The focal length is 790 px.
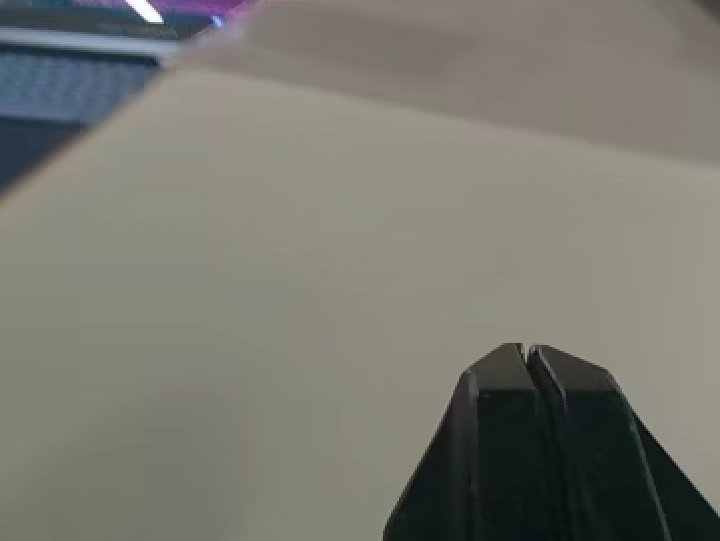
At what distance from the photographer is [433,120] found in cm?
28.4

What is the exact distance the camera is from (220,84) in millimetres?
309

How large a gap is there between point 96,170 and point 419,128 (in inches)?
4.15

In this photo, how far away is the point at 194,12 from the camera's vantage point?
0.678 metres

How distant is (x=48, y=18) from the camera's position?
2.285 feet

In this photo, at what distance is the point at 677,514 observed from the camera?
6.3 cm

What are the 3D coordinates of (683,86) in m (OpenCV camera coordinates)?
(0.128, -0.073, 0.305)

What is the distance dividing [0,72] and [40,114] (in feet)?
0.287

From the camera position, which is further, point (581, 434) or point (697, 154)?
point (697, 154)

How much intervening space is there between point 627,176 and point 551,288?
0.068 metres

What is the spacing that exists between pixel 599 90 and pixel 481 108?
0.050m

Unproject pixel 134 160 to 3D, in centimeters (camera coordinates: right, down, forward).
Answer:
(-7.1, -3.4, 26.4)

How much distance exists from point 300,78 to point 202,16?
402 mm

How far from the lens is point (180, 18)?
68.1 cm

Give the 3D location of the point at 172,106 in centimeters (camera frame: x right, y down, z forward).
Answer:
(-6.5, -5.7, 29.4)

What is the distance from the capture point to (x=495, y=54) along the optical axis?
0.332 meters

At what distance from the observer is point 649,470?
2.60 inches

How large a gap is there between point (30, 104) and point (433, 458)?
1.938 feet

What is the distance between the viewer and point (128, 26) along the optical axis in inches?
27.08

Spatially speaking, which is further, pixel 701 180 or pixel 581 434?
pixel 701 180
